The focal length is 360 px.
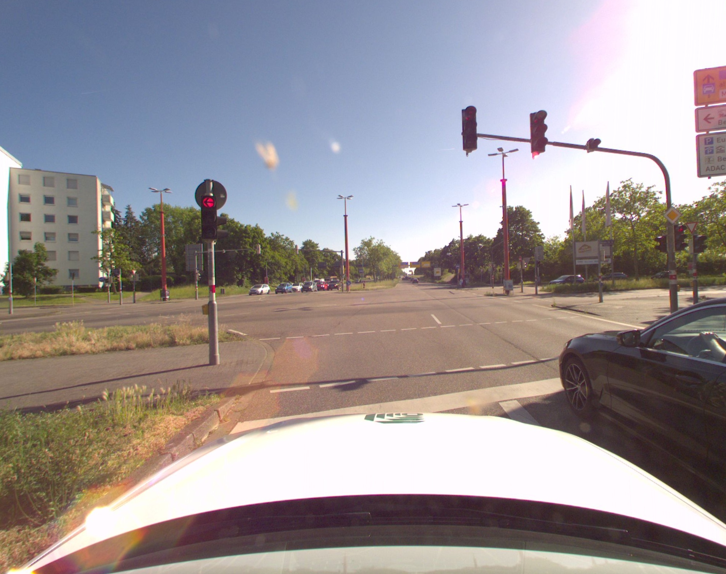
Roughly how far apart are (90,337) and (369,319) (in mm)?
8467

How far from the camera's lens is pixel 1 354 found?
354 inches

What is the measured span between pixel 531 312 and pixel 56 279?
68776 millimetres

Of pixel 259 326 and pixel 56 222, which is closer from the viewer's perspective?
pixel 259 326

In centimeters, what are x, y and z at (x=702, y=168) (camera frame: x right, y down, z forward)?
(922, -315, 893)

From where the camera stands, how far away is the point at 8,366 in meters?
7.99

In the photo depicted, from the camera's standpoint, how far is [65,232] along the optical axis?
192 ft

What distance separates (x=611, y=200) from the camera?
1245 inches

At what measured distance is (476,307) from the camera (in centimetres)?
1789

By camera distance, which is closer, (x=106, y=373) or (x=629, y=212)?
(x=106, y=373)

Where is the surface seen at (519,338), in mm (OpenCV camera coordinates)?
(4054, 1295, 8938)

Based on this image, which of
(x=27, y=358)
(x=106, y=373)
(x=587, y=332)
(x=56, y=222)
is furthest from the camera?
(x=56, y=222)

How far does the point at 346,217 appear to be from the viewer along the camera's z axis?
159 ft

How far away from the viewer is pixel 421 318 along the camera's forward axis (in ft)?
45.2

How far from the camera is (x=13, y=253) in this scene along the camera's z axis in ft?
184

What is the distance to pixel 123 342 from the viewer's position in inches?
376

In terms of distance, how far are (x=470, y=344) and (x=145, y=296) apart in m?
52.8

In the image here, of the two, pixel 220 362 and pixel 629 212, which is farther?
pixel 629 212

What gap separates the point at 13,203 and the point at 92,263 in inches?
481

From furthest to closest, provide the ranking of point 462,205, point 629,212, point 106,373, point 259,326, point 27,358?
point 462,205
point 629,212
point 259,326
point 27,358
point 106,373

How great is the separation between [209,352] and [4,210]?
217 feet

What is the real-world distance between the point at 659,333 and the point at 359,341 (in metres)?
7.02

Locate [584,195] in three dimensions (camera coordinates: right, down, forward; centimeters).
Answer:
(2275, -917, 3479)
